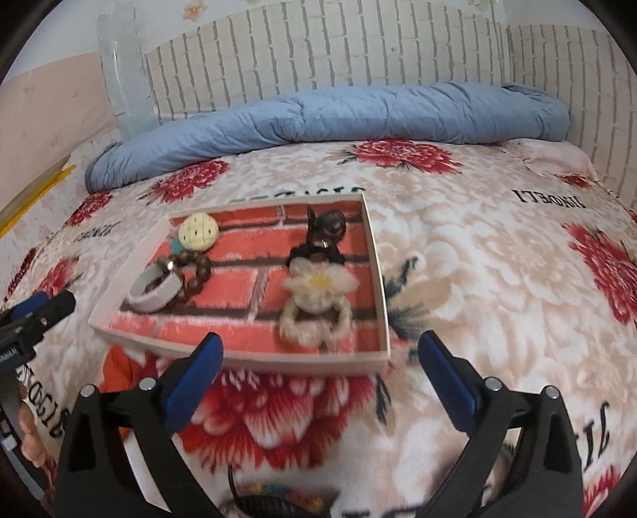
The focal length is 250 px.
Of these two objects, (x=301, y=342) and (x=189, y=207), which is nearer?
(x=301, y=342)

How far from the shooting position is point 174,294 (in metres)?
0.232

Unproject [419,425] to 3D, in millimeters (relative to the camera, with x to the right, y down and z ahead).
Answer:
(74, 121, 140)

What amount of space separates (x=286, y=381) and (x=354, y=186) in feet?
1.093

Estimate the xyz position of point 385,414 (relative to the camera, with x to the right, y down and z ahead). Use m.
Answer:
(0.049, 0.114, 0.153)

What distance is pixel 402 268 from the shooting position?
0.260 m

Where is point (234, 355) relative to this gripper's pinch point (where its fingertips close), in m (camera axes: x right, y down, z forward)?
(-0.063, 0.032, 0.033)

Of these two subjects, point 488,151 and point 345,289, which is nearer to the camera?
point 345,289

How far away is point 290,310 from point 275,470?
13.6 centimetres

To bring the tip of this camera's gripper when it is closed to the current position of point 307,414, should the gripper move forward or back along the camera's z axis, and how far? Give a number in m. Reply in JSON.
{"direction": "forward", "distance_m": 0.030}

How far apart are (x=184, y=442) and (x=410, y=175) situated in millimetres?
495

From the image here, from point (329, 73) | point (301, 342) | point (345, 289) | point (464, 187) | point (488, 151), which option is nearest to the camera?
point (301, 342)

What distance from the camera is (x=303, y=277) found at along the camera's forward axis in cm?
21.4

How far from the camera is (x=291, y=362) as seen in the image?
0.160 metres

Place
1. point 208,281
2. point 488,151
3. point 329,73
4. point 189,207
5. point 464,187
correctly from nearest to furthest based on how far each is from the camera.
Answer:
point 208,281 < point 464,187 < point 189,207 < point 488,151 < point 329,73

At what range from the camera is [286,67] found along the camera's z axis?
813 mm

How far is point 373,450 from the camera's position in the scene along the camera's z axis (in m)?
0.132

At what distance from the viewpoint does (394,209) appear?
0.345m

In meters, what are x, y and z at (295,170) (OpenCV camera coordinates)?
(-0.052, -0.194, 0.497)

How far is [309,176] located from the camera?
1.497 feet

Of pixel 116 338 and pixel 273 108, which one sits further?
pixel 273 108

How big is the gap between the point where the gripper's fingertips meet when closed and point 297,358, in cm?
4.5

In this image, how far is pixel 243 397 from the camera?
6.75 inches

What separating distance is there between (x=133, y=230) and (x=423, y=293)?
0.536m

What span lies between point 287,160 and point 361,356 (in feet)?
1.719

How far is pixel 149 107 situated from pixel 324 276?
4.497ft

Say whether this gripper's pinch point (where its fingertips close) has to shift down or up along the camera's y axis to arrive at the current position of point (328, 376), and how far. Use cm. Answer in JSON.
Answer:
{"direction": "down", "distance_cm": 5.6}
